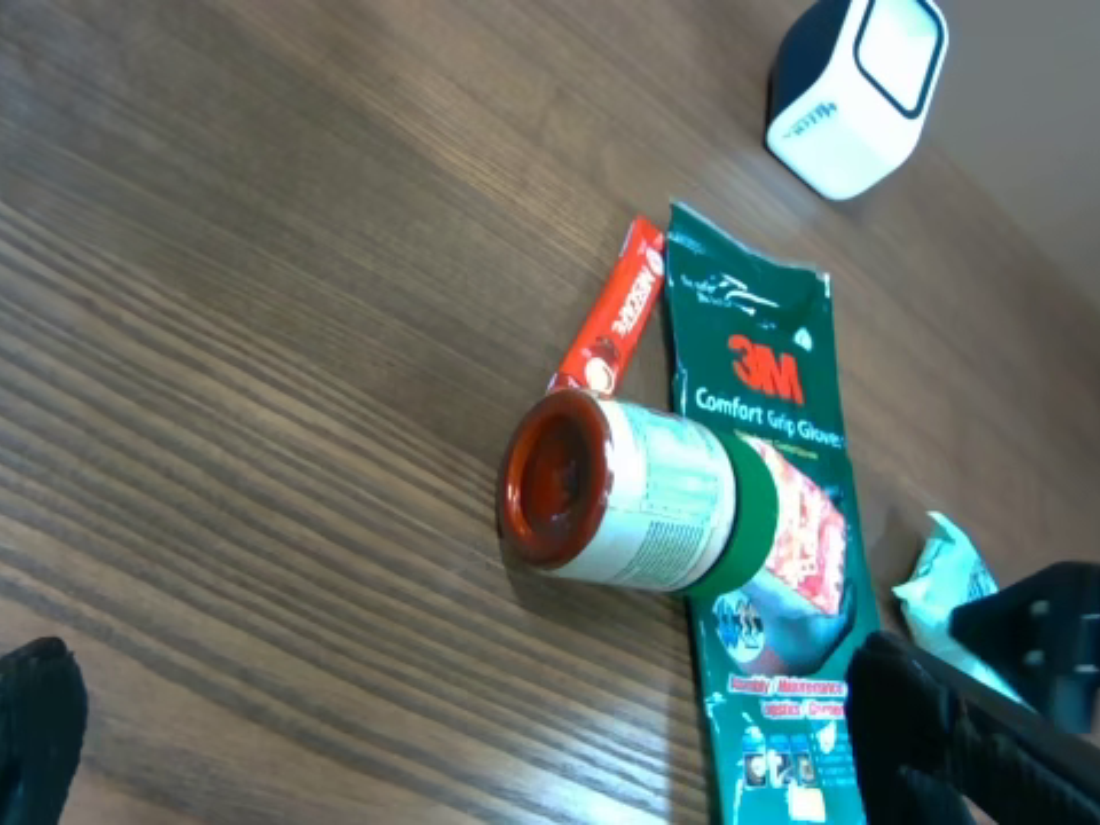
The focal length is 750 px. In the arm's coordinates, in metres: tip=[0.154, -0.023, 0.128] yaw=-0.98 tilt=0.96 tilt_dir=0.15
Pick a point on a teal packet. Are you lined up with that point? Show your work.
Teal packet: pixel (755, 386)
Spot straight below the gripper: (198, 689)
Gap right in the image ≈ 0.248 m
Gap up in the image ≈ 0.148 m
Image right, in the arm's axes = (cos(yaw), sin(yaw)) = (cos(-0.98), sin(-0.98)) = (0.557, -0.830)
Image up, in the arm's axes = (-sin(yaw), cos(yaw)) = (0.830, 0.557)
Move = gap right × image right + gap up × image up = 0.248 × (0.557, -0.830) + 0.148 × (0.830, 0.557) = (0.261, -0.123) m
New position = tip + move = (0.154, -0.023) + (0.261, -0.123) = (0.415, -0.146) m
Length of the move = √(0.261² + (-0.123)²) = 0.289 m
Lined up (within 0.02 m)? 0.289 ≥ 0.02, so no
